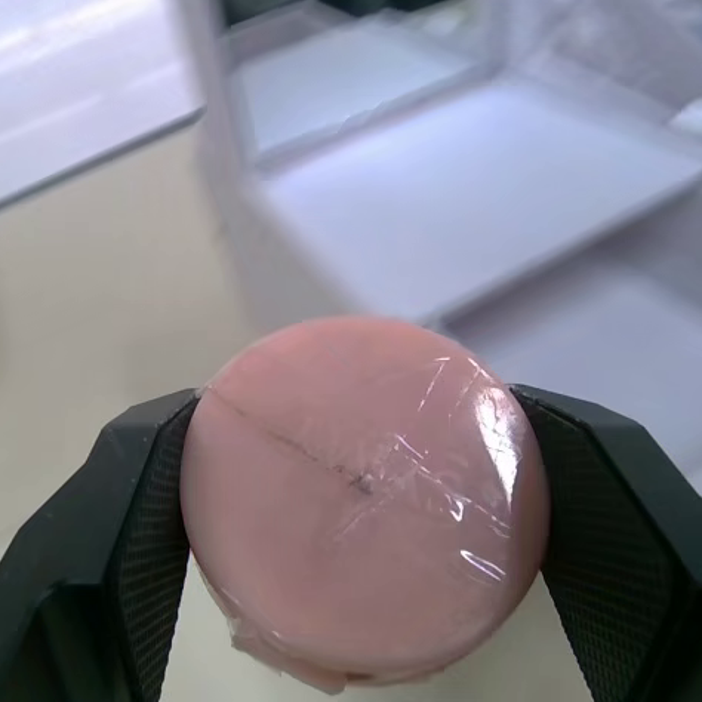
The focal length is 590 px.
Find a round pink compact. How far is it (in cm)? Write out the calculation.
Position in the image: (366, 498)
Edges: (190, 538), (540, 460)
Apparent span = √((540 - 190)² + (538 - 460)²) = 359 px
Actual span ≈ 4.9 cm
Distance = focal length × actual span / apparent span = 590 × 4.9 / 359 = 8.1 cm
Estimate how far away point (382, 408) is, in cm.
8.3
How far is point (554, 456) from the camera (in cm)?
8.0
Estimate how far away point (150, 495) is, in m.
0.070
